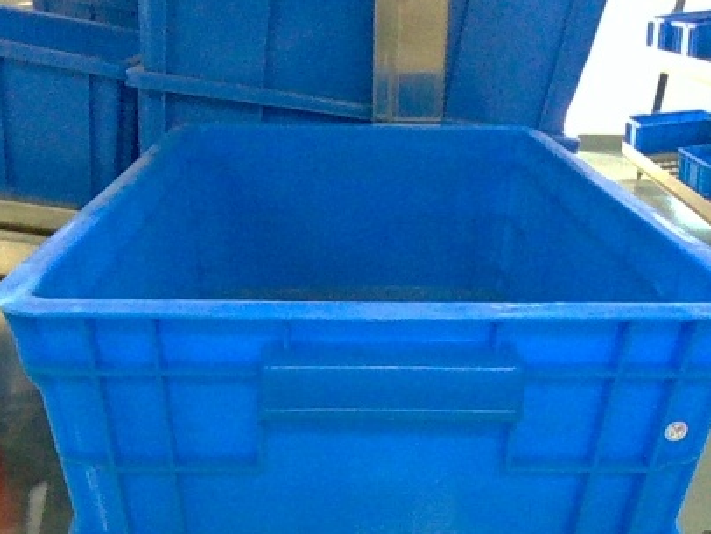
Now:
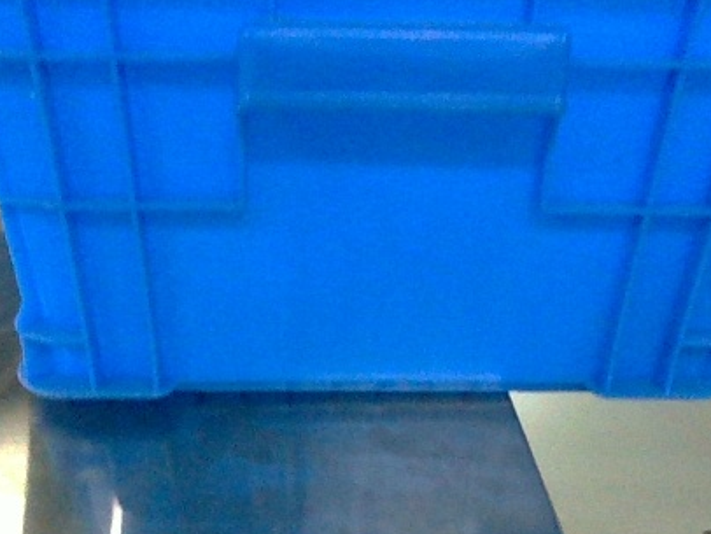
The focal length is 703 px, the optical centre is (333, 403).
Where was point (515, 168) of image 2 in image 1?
[484, 440]
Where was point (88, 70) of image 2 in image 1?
[138, 380]
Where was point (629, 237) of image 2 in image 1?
[579, 481]
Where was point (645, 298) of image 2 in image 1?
[594, 523]
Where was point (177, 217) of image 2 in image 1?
[208, 475]
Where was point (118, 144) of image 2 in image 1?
[161, 428]
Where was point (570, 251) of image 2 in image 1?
[530, 492]
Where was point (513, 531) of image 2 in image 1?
out of view
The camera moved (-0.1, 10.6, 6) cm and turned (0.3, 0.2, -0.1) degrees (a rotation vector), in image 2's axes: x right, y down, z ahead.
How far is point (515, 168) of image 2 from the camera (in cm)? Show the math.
In image 1: (484, 440)
Lens distortion: small
With the camera's turn undone = (484, 440) rotated by (-0.3, -0.2, 0.1) degrees = (481, 444)
Shift in y = 444 − 168 = 276 px
Pixels from centre = 444 − 403 = 41 px
Depth = (focal length × move down − pixels from centre × move ahead) ÷ shift = (703 × 10.6 − 41 × 6) ÷ 276 = (7451.8 − 246) ÷ 276 = 7205.8 ÷ 276 = 26.1 cm
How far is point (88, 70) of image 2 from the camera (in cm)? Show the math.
In image 1: (138, 380)
Lens distortion: small
With the camera's turn undone = (138, 380) rotated by (-0.3, -0.2, 0.1) degrees = (135, 383)
Shift in y = 383 − 70 = 313 px
Pixels from centre = 383 − 403 = -20 px
Depth = (focal length × move down − pixels from centre × move ahead) ÷ shift = (703 × 10.6 − (-20) × 6) ÷ 313 = (7451.8 − (-120)) ÷ 313 = 7571.8 ÷ 313 = 24.2 cm
